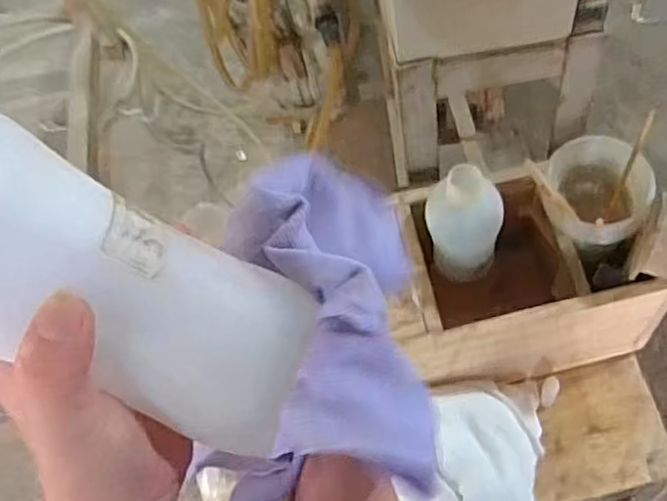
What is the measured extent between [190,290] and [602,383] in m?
0.659

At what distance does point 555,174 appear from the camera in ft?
2.273

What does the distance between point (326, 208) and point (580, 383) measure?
54.7cm

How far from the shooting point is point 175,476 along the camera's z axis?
0.985ft

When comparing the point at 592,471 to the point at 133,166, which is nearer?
the point at 592,471

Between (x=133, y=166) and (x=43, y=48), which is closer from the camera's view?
(x=133, y=166)

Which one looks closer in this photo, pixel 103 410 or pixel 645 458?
pixel 103 410

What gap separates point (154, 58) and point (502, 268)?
1.402 meters

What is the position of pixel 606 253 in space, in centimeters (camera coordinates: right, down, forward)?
(32.0, 0.4, 72.3)

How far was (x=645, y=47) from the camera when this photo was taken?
1.724 m

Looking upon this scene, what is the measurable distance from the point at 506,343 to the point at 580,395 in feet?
0.596

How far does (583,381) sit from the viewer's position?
78.1cm

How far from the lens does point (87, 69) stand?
1.694 metres

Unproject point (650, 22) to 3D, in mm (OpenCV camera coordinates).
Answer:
(897, -644, 1740)

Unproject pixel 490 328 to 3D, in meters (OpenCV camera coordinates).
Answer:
(0.161, 0.079, 0.647)

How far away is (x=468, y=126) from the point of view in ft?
4.767

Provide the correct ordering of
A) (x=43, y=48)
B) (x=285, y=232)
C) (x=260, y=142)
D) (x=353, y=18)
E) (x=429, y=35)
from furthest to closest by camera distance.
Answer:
(x=43, y=48) → (x=260, y=142) → (x=353, y=18) → (x=429, y=35) → (x=285, y=232)

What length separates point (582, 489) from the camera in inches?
28.40

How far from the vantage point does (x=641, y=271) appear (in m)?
0.605

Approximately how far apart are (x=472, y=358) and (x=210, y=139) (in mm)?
1313

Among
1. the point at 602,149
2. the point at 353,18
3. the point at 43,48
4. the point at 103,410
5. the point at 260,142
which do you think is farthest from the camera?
the point at 43,48

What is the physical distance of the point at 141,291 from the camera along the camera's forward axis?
254mm

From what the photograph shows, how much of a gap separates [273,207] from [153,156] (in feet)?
5.091
